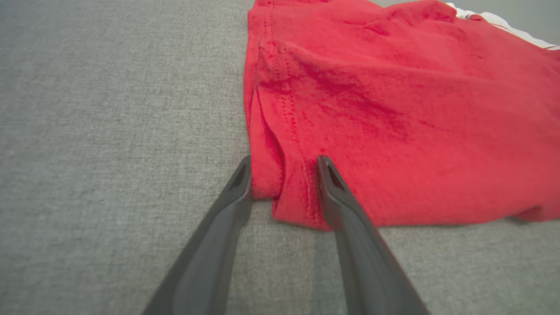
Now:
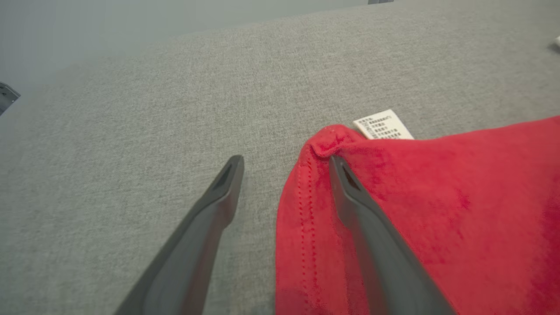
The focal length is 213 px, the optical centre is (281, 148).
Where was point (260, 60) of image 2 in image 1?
out of view
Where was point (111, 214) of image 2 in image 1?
[90, 35]
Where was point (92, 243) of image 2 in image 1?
[69, 47]
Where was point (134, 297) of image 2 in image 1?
on the gripper
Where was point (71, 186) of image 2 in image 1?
[54, 18]
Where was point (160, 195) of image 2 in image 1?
[135, 31]
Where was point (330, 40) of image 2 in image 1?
out of view
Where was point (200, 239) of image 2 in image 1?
on the gripper
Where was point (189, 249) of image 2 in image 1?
on the gripper
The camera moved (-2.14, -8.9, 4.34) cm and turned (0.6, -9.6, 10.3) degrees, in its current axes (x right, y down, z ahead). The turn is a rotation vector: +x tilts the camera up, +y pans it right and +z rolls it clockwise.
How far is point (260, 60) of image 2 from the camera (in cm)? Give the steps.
Same point in image 1: out of view, so can't triangulate
Estimated depth ≈ 18.6 cm
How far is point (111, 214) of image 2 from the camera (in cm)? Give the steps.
Same point in image 1: (90, 35)
Lens distortion: too large to triangulate
Estimated depth ≈ 11.4 cm
